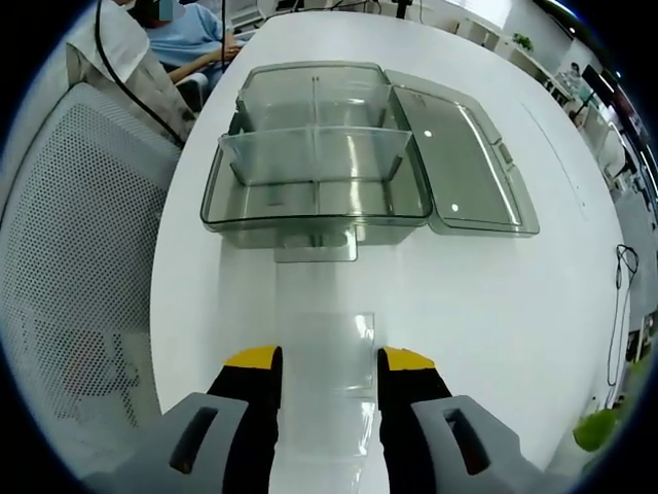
<question>Report the depth value at pixel x=189, y=193. In mm, please.</question>
<answer>152 millimetres.</answer>
<question>Report the depth value at pixel x=159, y=155. In mm, please.</question>
<answer>150 millimetres.</answer>
<question>Report the depth value at pixel x=231, y=153. In mm, please.</question>
<answer>114 millimetres.</answer>
<question>Report the depth value at pixel x=267, y=86. In mm, please.</question>
<answer>152 millimetres.</answer>
